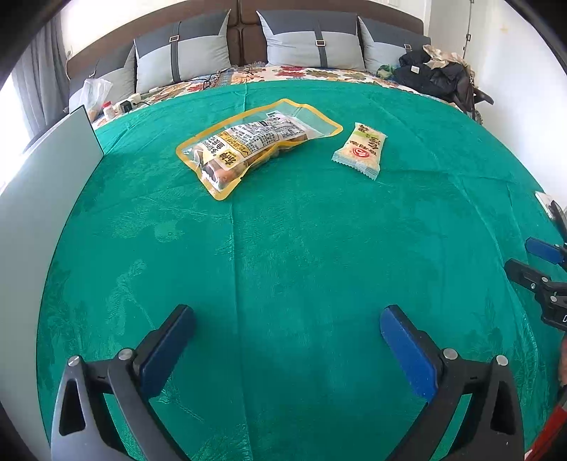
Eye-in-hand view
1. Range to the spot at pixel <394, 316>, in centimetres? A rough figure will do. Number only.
9
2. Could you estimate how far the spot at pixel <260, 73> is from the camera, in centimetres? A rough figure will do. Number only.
74
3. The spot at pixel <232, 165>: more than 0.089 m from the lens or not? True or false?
true
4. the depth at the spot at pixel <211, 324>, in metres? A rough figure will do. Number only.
0.11
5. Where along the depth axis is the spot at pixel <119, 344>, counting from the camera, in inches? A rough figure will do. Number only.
4
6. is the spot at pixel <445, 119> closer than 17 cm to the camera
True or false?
false
